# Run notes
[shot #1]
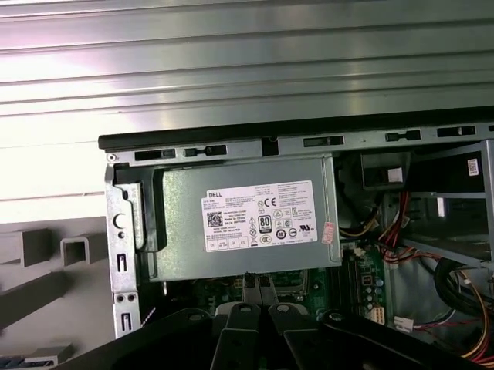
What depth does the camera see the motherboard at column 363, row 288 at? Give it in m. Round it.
0.35 m
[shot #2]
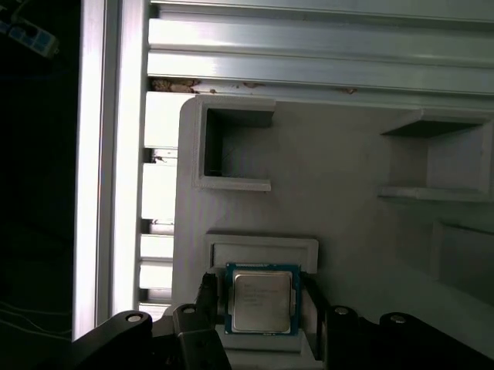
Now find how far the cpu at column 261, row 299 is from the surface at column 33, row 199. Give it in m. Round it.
1.12 m
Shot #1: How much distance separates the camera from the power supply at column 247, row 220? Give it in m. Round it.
0.21 m
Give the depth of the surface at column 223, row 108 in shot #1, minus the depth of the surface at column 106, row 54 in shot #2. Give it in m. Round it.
0.20 m
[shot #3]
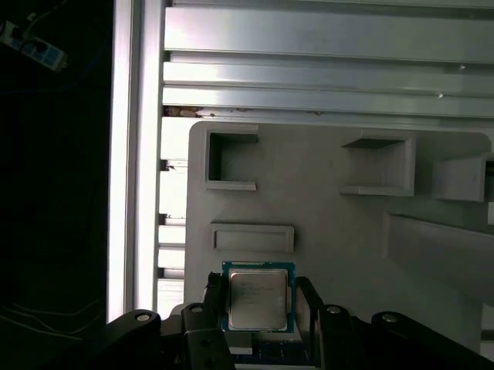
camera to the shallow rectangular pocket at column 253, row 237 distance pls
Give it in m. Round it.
0.21 m
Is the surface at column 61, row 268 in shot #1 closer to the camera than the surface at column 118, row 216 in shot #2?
No
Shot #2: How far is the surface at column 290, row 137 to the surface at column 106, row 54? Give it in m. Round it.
0.11 m
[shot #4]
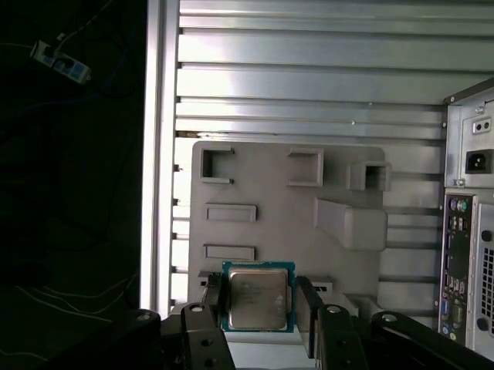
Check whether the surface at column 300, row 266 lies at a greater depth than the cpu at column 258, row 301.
Yes
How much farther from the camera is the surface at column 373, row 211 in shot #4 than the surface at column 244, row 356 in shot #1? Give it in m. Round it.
0.13 m
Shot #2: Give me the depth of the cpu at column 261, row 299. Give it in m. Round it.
0.15 m
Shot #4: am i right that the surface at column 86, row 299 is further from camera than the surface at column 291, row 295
Yes
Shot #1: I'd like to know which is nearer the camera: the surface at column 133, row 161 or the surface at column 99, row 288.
The surface at column 133, row 161
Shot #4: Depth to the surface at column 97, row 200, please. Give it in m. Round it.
1.21 m
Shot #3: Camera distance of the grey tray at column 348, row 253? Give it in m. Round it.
0.22 m
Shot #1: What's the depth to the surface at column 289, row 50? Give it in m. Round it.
0.37 m
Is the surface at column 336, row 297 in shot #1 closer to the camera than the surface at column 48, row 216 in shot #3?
Yes
